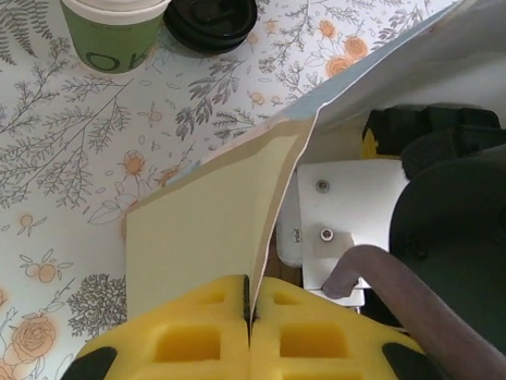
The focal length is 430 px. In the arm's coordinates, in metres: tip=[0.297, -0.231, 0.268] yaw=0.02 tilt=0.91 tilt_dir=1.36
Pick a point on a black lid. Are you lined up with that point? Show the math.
Black lid: pixel (211, 14)
Where the gripper would land, going straight down: (154, 324)
Offset right in the image ≈ 0.033 m
Offset up in the image ≈ 0.273 m
Image right, in the arm's axes = (cos(yaw), sin(yaw)) = (cos(0.02), sin(0.02)) = (1.000, 0.020)
Image up, in the arm's axes = (-sin(yaw), cos(yaw)) = (-0.020, 1.000)
Move = offset right · image right + offset up · image up = 0.033 · (1.000, 0.020) + 0.273 · (-0.020, 1.000) = (0.028, 0.274) m
Target = tip + move = (0.297, -0.231) + (0.028, 0.274) = (0.325, 0.043) m
Distance to move = √(0.028² + 0.274²) = 0.275 m
Lined up (within 0.02 m)? 0.275 ≥ 0.02, so no
